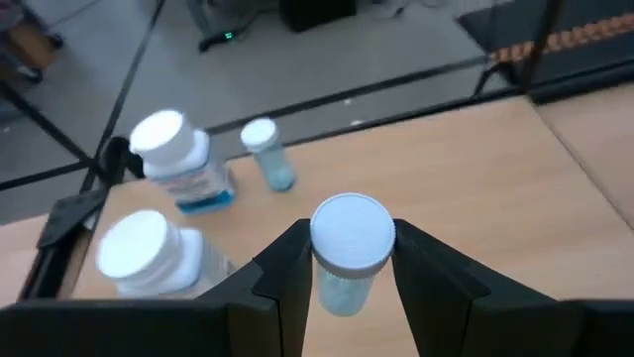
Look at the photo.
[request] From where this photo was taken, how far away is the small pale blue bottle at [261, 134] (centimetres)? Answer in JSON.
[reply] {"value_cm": 22.7}
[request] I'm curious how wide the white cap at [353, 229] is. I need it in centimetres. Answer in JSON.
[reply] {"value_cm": 2.4}
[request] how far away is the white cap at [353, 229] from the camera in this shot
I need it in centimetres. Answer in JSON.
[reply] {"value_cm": 9.5}
